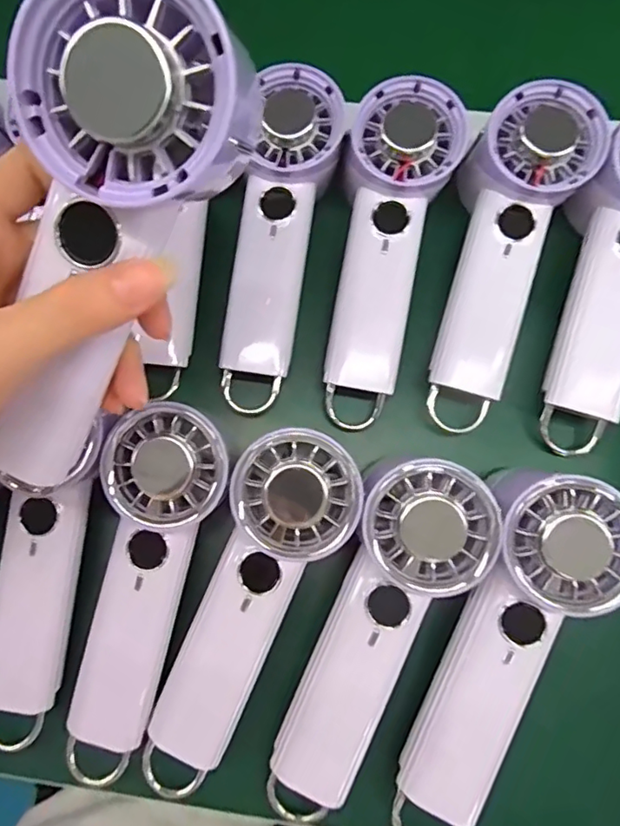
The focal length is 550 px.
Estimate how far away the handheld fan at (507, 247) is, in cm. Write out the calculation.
Endpoints: (576, 85), (430, 420)
Actual size ≈ 21.4 cm
Size in the image = √((576 − 430)² + (420 − 85)²) = 365 px
Distance = focal length × actual size ÷ size in the image = 550 × 21.4 ÷ 365 = 32.2 cm
